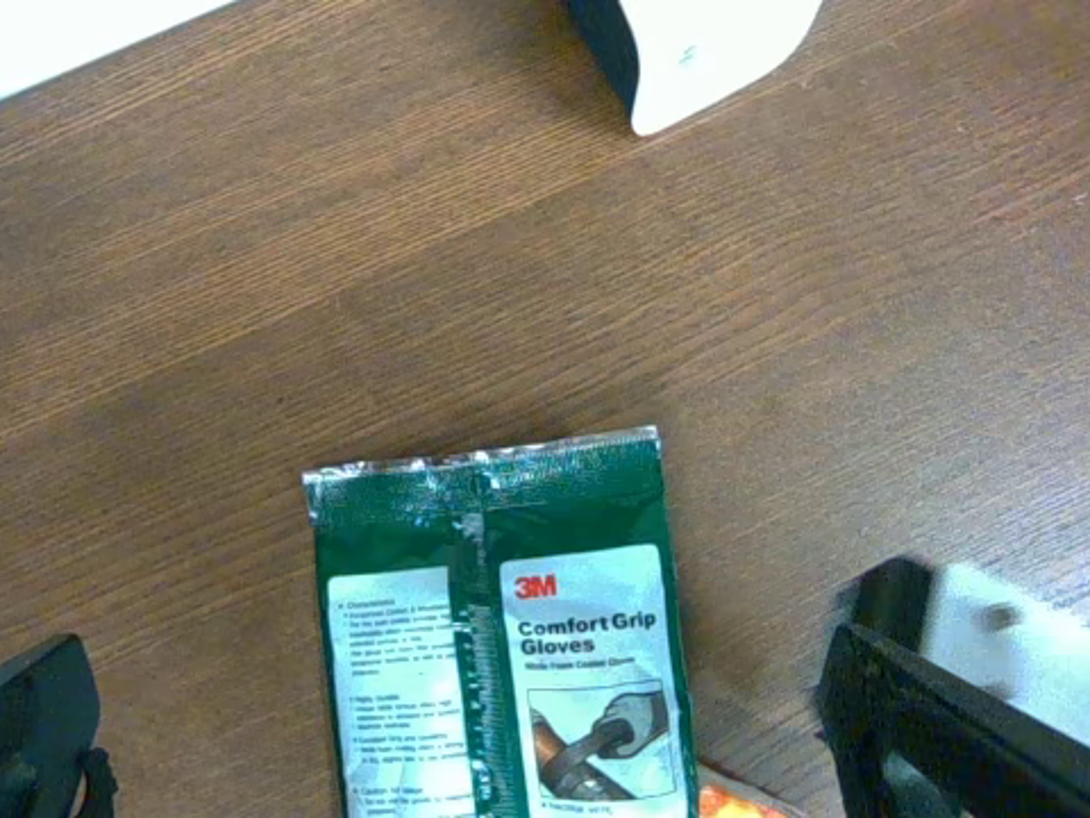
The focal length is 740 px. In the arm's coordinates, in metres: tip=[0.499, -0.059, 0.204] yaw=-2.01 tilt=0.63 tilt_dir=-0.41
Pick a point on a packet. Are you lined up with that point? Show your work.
Packet: at (493, 553)
Where the gripper would land if it went straight down: (469, 584)
Offset right in the image ≈ 0.009 m
Offset up in the image ≈ 0.012 m
Image right, in the arm's axes = (cos(yaw), sin(yaw)) = (cos(-2.01), sin(-2.01)) = (-0.425, -0.905)
Image up, in the arm's axes = (-sin(yaw), cos(yaw)) = (0.905, -0.425)
Move = offset right * image right + offset up * image up = 0.009 * (-0.425, -0.905) + 0.012 * (0.905, -0.425) = (0.007, -0.013) m
Target = tip + move = (0.499, -0.059) + (0.007, -0.013) = (0.506, -0.072) m
Distance to move = sqrt(0.007^2 + (-0.013)^2) = 0.015 m
Lined up (within 0.02 m)? 0.015 < 0.02, so yes
